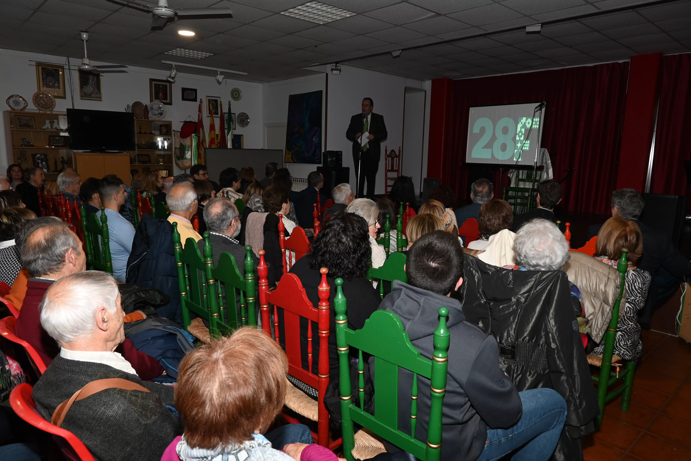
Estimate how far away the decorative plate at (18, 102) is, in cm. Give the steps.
Edge pixels: (6, 102), (27, 102)
Actual size ≈ 31.9 cm
Size in the image = 27 - 6 = 21 px
Focal length ≈ 460 px
Depth = focal length × actual size / size in the image = 460 × 31.9 / 21 = 698.8 cm
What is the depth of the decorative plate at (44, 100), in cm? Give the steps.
Edge pixels: (32, 101), (55, 101)
Actual size ≈ 35.5 cm
Size in the image = 55 - 32 = 23 px
Depth = focal length × actual size / size in the image = 460 × 35.5 / 23 = 710.0 cm
